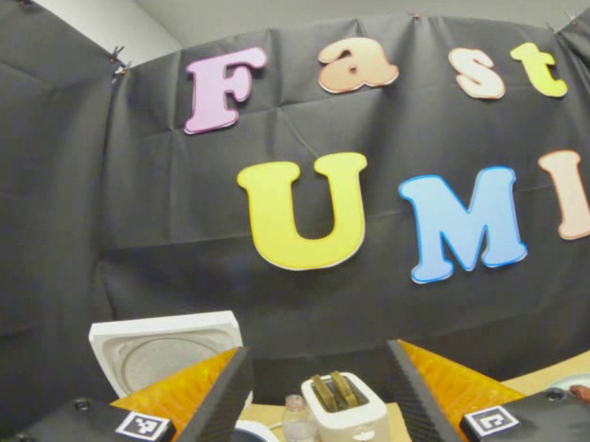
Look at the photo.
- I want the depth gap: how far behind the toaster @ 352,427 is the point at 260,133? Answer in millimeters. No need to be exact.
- Estimated 461 millimetres.
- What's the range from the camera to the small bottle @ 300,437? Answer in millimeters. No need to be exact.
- It's roughly 443 millimetres from the lens.
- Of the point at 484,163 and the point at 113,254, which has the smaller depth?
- The point at 484,163, it seems.
